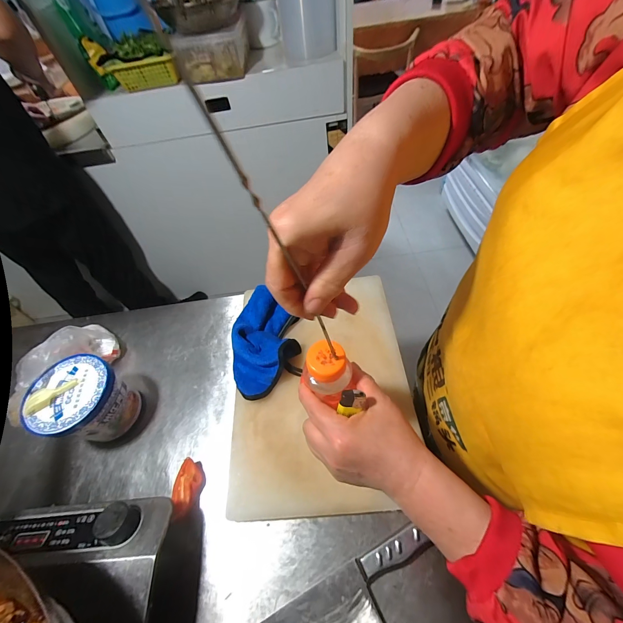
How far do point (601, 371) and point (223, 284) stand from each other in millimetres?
1660

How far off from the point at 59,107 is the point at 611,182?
155.9 centimetres

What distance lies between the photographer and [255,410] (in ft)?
1.50

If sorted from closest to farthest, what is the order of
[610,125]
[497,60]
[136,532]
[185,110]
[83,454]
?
1. [610,125]
2. [497,60]
3. [136,532]
4. [83,454]
5. [185,110]

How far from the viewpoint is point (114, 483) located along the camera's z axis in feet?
1.43

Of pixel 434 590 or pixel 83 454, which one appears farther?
pixel 83 454

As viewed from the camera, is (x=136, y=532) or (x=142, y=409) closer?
(x=136, y=532)

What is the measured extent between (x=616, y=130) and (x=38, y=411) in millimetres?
628

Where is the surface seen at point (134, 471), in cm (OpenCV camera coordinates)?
(-27.0, 24.5, 44.4)

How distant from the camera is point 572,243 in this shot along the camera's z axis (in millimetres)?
168

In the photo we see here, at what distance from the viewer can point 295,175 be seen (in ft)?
4.15

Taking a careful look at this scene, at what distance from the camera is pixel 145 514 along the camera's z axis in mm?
354

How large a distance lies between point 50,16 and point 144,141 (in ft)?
1.11

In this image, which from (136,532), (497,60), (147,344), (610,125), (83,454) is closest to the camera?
(610,125)

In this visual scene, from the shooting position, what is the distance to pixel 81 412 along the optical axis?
394mm

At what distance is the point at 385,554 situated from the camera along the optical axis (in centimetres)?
34.7

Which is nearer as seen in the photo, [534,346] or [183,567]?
[534,346]

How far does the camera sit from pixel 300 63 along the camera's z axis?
87.8 cm

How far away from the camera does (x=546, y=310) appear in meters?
0.17

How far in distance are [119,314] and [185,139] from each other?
734 millimetres

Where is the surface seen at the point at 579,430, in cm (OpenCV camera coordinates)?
(12.7, 5.6, 13.8)

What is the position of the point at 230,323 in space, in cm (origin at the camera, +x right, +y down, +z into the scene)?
(-16.2, 2.4, 58.4)

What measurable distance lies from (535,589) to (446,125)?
32.6 cm
